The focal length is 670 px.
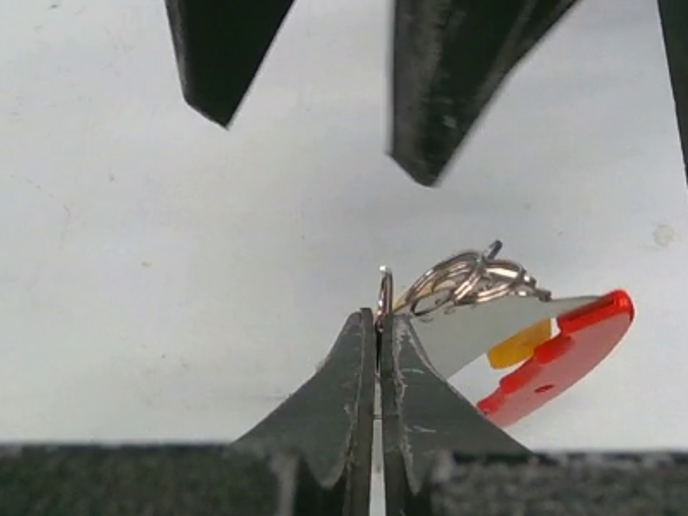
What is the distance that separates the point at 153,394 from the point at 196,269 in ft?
0.259

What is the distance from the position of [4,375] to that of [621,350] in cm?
36.7

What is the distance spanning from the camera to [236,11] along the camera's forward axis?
17.0cm

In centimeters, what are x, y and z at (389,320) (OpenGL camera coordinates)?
(0.9, -1.3, -13.8)

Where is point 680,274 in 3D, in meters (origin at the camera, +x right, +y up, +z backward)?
(0.173, -0.008, -0.334)

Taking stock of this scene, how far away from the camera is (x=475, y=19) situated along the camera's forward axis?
12.2cm

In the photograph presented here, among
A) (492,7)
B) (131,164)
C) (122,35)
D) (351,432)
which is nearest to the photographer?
(351,432)

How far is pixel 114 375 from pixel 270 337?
0.100 m

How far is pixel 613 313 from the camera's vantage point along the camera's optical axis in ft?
0.606

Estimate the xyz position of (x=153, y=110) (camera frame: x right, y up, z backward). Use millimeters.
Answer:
(-135, 105, -487)

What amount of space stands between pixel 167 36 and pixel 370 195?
22.5 centimetres

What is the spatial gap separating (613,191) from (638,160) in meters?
0.024

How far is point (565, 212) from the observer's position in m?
0.365

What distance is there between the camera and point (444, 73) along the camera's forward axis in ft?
0.399

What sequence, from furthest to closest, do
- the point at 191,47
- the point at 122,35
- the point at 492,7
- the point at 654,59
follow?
the point at 122,35, the point at 654,59, the point at 191,47, the point at 492,7

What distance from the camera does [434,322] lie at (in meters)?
0.165

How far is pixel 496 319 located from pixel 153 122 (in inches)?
14.67

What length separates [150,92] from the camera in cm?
49.5

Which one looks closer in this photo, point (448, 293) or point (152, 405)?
point (448, 293)

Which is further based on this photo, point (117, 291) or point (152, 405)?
point (117, 291)

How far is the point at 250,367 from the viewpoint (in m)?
0.385

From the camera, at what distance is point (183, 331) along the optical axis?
408 millimetres
